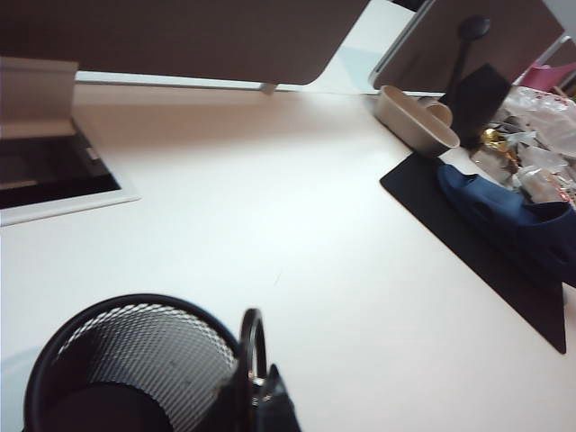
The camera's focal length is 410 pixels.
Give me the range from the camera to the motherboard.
I don't see the motherboard anywhere in the frame.

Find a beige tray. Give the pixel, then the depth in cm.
416,119, 85.5 cm

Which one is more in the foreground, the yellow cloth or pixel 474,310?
I'd need a view that shows the yellow cloth, and this one doesn't.

